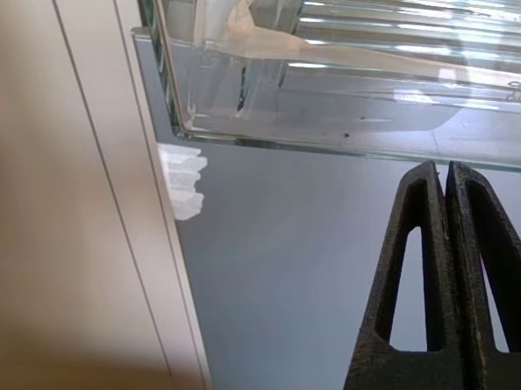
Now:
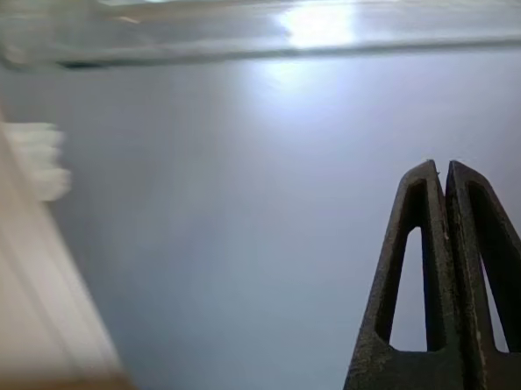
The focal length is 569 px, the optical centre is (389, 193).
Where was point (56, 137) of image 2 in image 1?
[203, 163]
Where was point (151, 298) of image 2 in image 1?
[258, 327]
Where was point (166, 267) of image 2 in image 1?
[279, 302]
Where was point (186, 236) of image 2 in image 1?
[306, 277]
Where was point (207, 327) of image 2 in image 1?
[306, 364]
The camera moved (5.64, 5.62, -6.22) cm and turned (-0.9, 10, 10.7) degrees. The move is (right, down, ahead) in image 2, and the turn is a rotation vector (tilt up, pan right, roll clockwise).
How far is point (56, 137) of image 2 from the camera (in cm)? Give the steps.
Match in image 1: (203, 163)
Lens distortion: small
With the camera's turn undone = (203, 163) rotated by (0.9, -10, -10.7) degrees = (82, 199)
Shift in y = 199 - 137 = 62 px
Pixels from centre = 199 - 193 = 6 px
Depth = (focal length × move down - pixels from centre × move ahead) / shift = (569 × 5.62 - 6 × (-6.22)) / 62 = (3197.78 - (-37.32)) / 62 = 3235.1 / 62 = 52.2 cm
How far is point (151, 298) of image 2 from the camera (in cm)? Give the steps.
Match in image 1: (258, 327)
Lens distortion: small
With the camera's turn undone = (258, 327) rotated by (0.9, -10, -10.7) degrees = (178, 357)
Shift in y = 357 - 298 = 59 px
Pixels from centre = 357 - 193 = 164 px
Depth = (focal length × move down - pixels from centre × move ahead) / shift = (569 × 5.62 - 164 × (-6.22)) / 59 = (3197.78 - (-1020.08)) / 59 = 4217.86 / 59 = 71.5 cm
